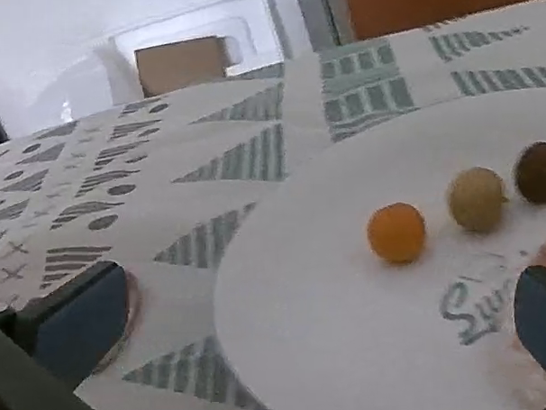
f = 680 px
### which direction does the small orange fruit at [395, 232] need to be dragged to reach the tan round fruit at [477, 198], right or left?
right

### Is the 10mm opening of the gripper too small for the tan round fruit at [477, 198]?
Yep

### Could you check if the dark brown fruit at [541, 172] is to the left or right of the small orange fruit at [395, 232] in this image?
right

### If the gripper fingers can only open to 50mm, is the small orange fruit at [395, 232] too wide to fit between them?
Nope

